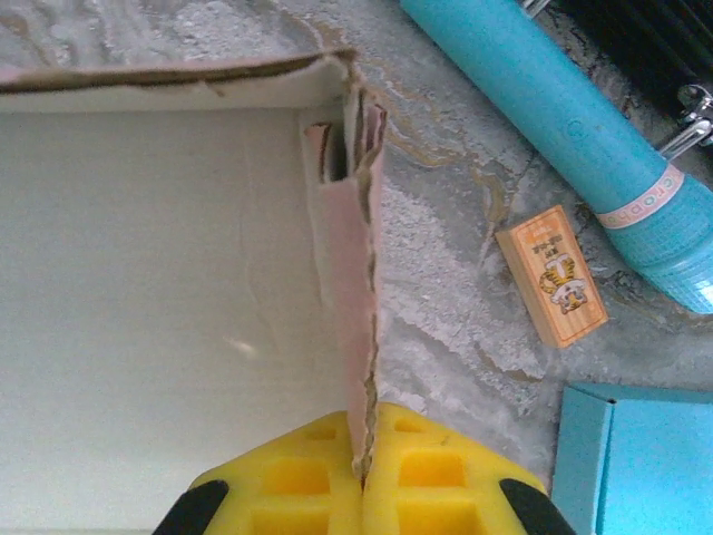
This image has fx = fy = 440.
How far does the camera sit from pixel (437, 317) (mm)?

~198 mm

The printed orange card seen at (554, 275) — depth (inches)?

~7.7 in

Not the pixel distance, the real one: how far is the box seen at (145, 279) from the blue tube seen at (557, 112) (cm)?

~17.1 cm

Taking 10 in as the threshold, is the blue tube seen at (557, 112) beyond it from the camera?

Nope

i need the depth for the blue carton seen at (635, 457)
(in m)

~0.183 m

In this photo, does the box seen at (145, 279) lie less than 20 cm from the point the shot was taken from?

Yep

